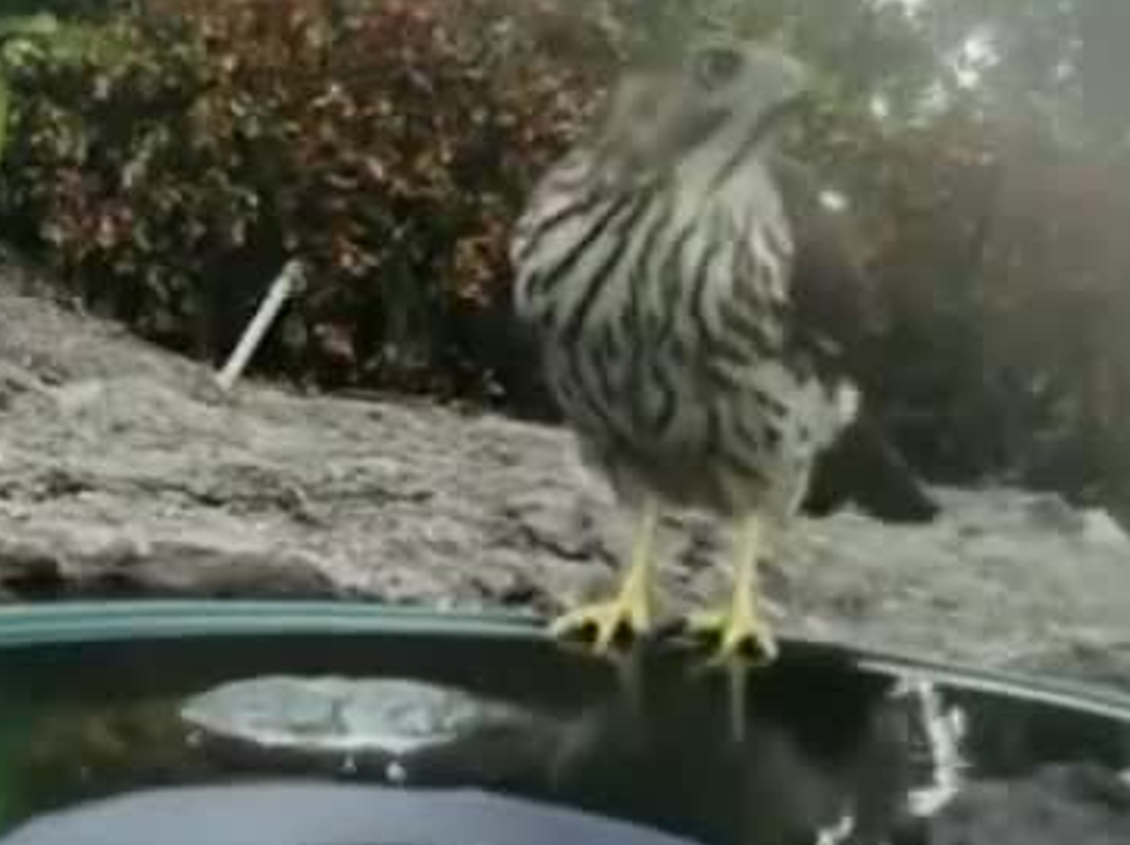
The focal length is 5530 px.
**0.3 meters wide hole, the hawk pass or not
A: Yes B: No**
A

**What's the distance from my viewpoint to the hawk?
A: 2.4 meters B: 4.1 meters**
A

